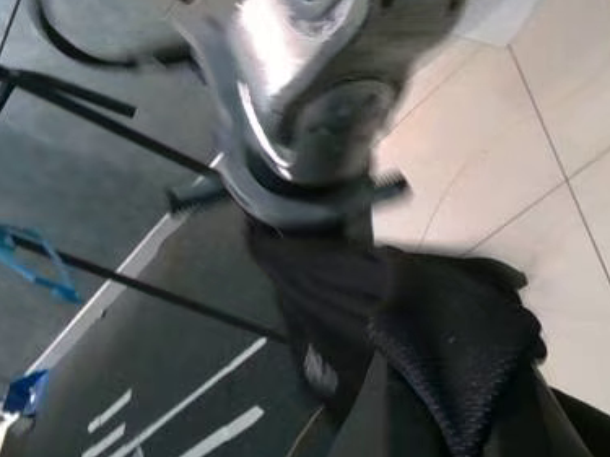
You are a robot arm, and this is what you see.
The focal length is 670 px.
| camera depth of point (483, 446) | 7 centimetres |
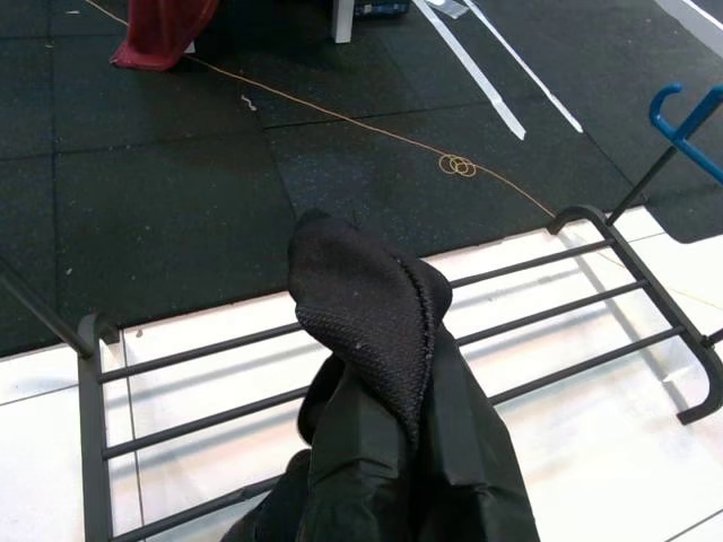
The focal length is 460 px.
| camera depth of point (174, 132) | 101 centimetres |
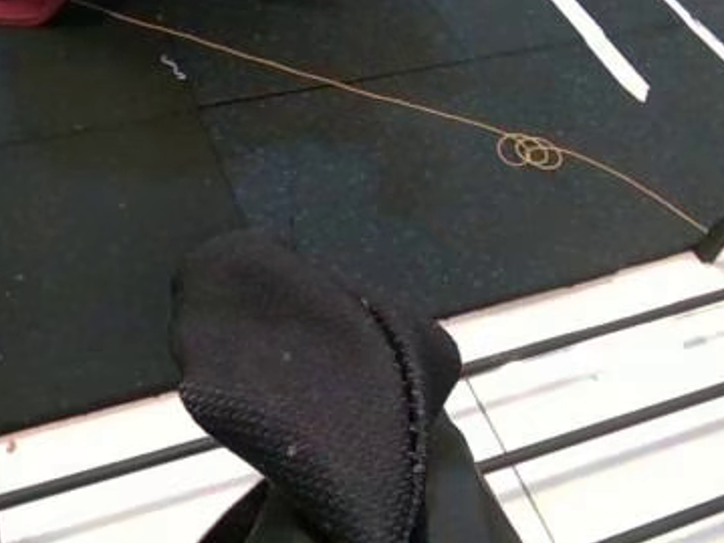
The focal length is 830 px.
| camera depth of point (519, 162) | 115 centimetres |
